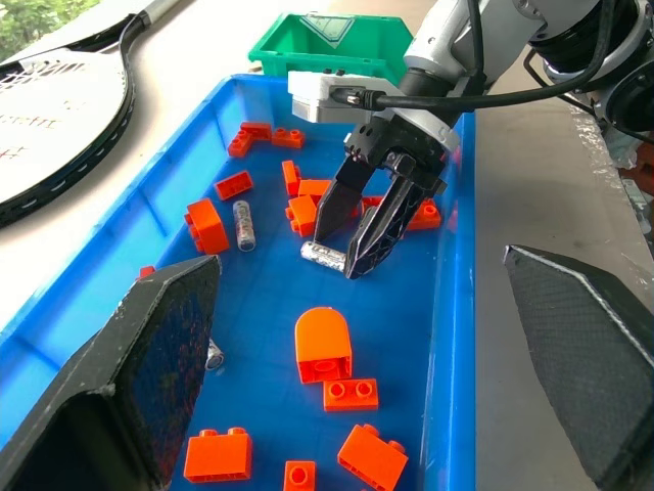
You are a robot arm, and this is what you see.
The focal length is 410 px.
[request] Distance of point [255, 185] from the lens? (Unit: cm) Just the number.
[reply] 34.8
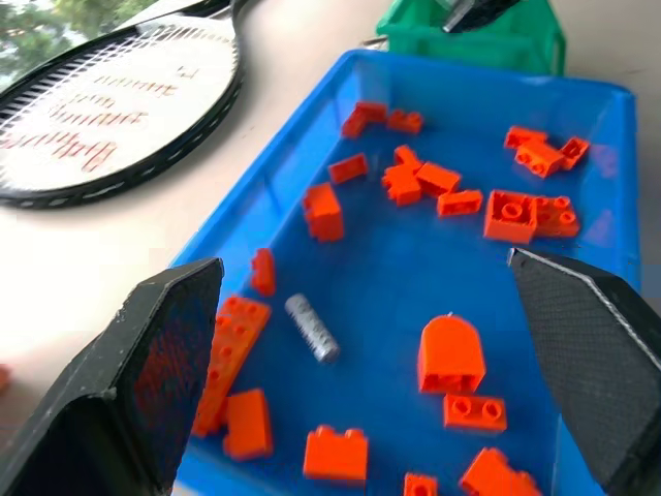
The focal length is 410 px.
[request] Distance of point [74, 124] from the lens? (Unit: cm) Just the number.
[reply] 41.5
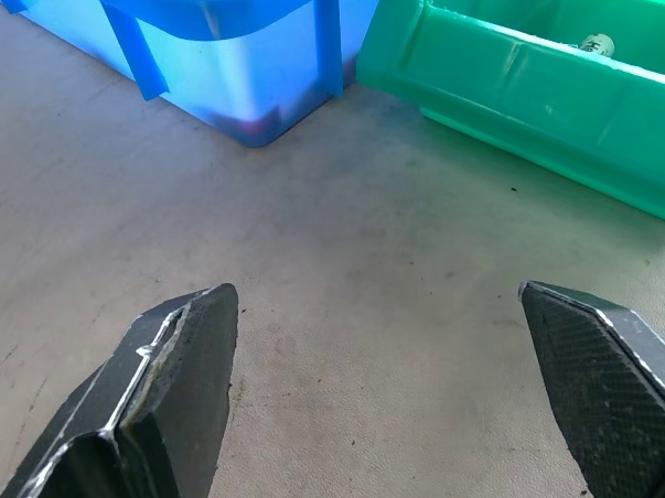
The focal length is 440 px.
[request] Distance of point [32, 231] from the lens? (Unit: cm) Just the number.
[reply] 17.0
